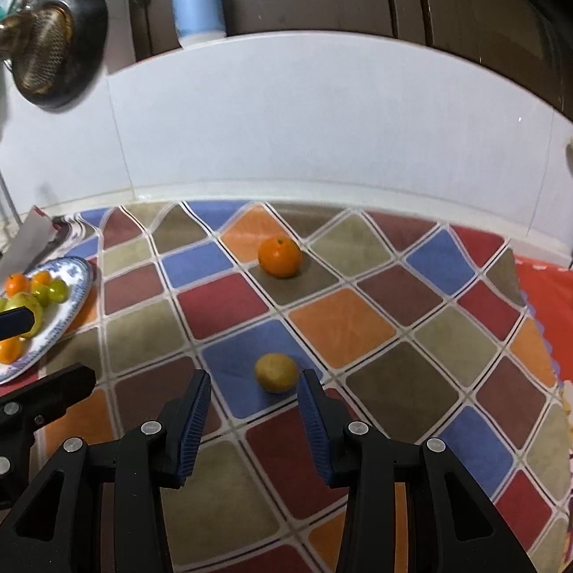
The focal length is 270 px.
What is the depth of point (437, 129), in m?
0.201
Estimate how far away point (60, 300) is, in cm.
26.2
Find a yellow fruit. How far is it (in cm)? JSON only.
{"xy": [23, 299], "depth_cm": 21.4}
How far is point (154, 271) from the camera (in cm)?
29.4
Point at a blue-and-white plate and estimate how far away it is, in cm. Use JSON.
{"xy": [74, 269], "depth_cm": 30.3}
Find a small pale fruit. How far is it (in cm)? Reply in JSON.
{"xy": [275, 370], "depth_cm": 16.6}
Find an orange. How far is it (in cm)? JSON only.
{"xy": [277, 255], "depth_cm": 24.8}
